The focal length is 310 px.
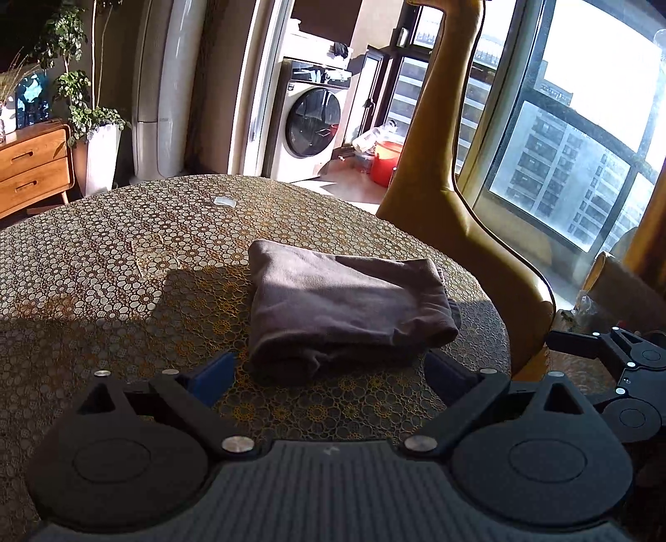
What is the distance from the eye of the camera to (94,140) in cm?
107.4

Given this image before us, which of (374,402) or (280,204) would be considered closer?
(374,402)

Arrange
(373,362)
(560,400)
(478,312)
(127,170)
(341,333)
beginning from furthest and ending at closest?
1. (127,170)
2. (478,312)
3. (373,362)
4. (341,333)
5. (560,400)

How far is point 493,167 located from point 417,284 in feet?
2.85

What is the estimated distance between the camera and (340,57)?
1.66 metres

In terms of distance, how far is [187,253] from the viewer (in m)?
0.40

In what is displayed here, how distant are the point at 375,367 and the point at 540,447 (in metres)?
0.27

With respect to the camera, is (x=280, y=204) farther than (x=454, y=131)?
No

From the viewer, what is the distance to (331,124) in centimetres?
193.6

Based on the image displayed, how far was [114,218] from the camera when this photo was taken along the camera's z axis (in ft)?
1.39

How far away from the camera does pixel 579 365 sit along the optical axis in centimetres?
48.7

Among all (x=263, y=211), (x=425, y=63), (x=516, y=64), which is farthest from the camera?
(x=425, y=63)

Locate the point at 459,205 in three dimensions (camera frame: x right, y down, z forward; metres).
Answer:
(0.370, -0.208, 0.820)

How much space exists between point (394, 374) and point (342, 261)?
149mm

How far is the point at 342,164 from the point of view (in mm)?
2412

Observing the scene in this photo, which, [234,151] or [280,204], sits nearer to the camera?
[280,204]

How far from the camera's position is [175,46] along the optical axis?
1056mm

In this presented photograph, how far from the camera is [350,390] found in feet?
0.94

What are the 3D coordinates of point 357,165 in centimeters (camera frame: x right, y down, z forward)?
(23.1, -95.1, 251.7)

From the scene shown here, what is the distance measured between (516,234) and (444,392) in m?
1.25

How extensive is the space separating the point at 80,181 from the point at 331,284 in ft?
5.28

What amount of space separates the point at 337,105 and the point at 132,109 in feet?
4.27

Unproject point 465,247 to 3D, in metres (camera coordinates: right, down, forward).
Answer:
(0.378, -0.087, 0.812)
